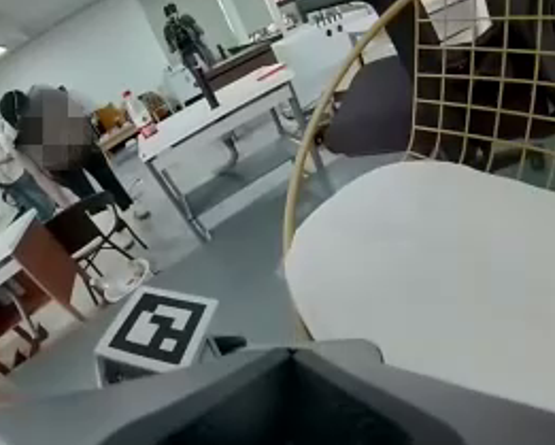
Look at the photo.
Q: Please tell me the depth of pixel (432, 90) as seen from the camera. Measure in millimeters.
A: approximately 391 millimeters
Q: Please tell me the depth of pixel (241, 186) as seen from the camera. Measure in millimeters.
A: approximately 1407 millimeters
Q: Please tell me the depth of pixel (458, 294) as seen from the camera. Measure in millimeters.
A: approximately 251 millimeters
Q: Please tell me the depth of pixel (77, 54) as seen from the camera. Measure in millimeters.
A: approximately 4606 millimeters
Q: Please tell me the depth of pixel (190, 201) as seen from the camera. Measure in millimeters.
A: approximately 1483 millimeters
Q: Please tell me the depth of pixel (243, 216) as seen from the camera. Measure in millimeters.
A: approximately 1548 millimeters
